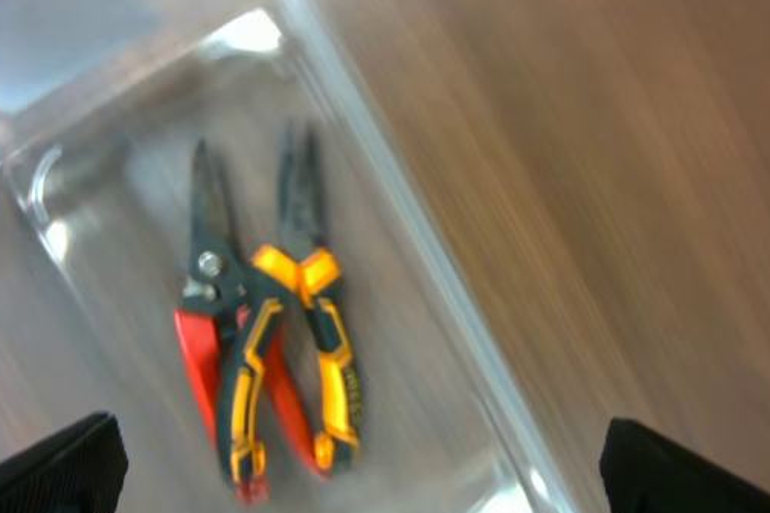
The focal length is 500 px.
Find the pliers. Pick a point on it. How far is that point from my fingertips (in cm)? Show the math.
Where the fingertips would meet: at (363, 441), depth: about 9.5 cm
Pliers: at (238, 293), depth: about 23.1 cm
Ahead = object depth - fingertip depth = 23.1 - 9.5 = 13.6 cm
Right of the fingertips: about -5.9 cm
Down from the fingertips: about -1.9 cm
Total distance = sqrt(ahead^2 + right^2 + down^2) = sqrt(13.6^2 + (-5.9)^2 + (-1.9)^2) = 14.9 cm
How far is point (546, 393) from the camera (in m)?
0.245
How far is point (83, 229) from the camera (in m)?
0.248
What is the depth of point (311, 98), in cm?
23.4
